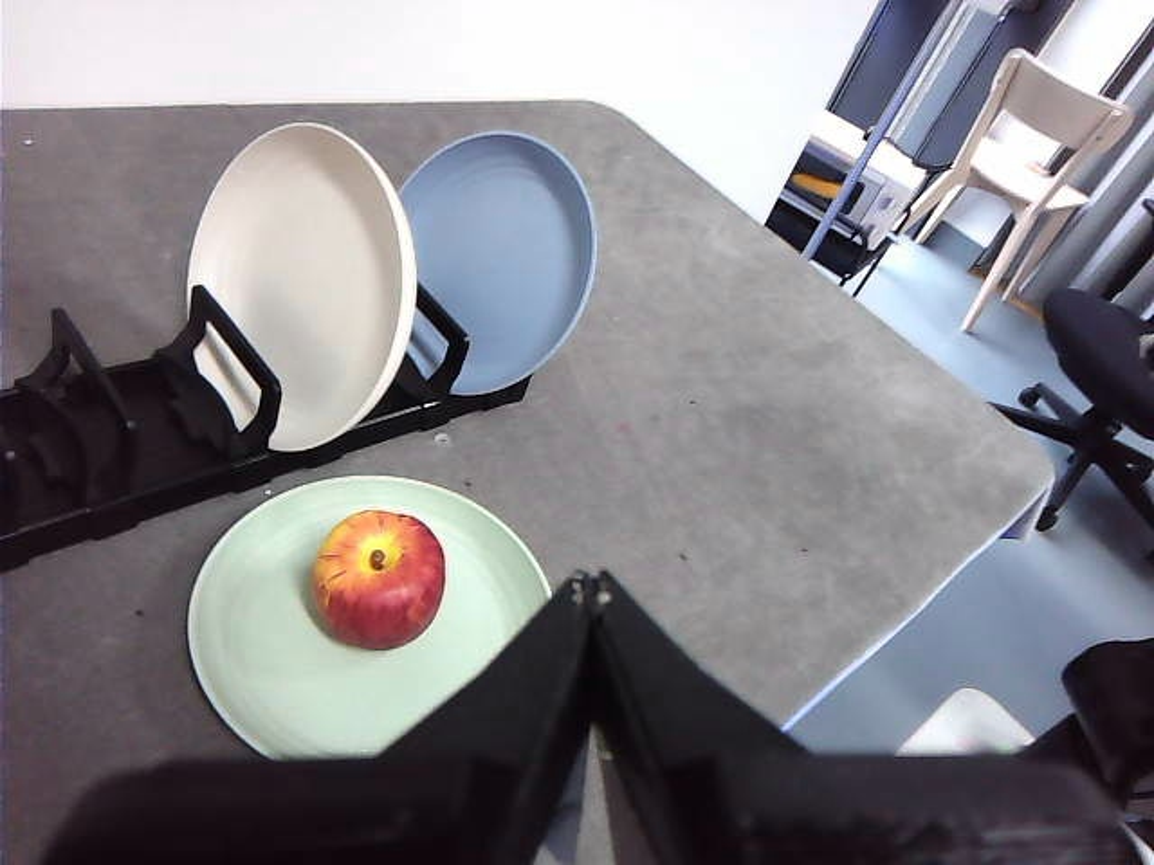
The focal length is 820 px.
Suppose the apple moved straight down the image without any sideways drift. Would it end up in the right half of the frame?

No

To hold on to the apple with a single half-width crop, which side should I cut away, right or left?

Right

